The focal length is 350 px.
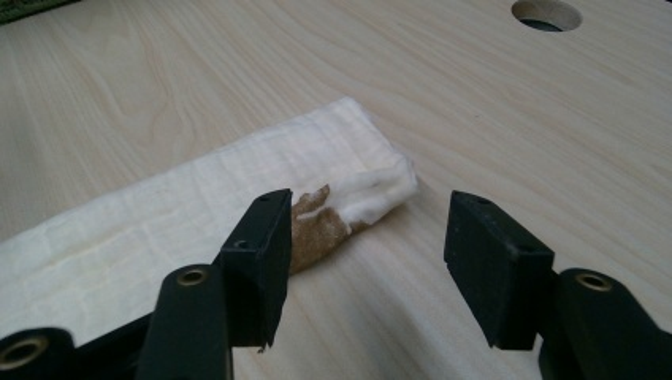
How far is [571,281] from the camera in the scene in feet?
0.215

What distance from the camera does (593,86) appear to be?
0.686 feet

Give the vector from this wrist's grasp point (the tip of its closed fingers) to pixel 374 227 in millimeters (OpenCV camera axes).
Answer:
(9, 11, 46)

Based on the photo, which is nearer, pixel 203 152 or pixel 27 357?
pixel 27 357

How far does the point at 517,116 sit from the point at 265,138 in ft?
0.469

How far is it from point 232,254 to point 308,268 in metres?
0.083

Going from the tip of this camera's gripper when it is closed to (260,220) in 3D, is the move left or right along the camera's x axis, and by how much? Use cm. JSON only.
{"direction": "left", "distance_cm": 2.6}

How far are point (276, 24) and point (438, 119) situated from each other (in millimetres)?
145

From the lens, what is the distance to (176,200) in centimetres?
16.9

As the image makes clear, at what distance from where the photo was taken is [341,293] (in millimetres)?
141

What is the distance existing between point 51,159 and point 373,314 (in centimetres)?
19.0

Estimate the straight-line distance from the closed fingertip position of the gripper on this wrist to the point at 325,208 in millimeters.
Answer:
43

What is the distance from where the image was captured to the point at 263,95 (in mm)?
212

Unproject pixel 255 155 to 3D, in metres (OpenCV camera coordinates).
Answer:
(-0.042, -0.018, 0.182)

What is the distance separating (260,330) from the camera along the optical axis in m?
0.071

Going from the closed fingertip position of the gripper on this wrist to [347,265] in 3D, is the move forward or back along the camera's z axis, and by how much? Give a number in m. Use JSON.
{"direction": "forward", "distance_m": 0.036}

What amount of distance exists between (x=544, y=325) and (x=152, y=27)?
0.993 ft

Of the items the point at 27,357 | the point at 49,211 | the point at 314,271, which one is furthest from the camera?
the point at 49,211

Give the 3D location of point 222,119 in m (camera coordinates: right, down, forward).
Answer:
(-0.066, -0.041, 0.201)

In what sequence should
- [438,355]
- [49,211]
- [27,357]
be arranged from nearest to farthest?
[27,357]
[438,355]
[49,211]

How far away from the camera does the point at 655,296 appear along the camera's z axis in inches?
5.39

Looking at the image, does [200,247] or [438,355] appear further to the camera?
[200,247]

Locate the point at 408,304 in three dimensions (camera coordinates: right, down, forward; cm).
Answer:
(2.9, 4.6, 13.8)

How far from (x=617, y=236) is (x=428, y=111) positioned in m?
0.108

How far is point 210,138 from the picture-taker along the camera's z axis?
193 mm

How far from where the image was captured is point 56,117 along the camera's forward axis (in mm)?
207

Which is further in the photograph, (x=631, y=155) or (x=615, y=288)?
(x=631, y=155)
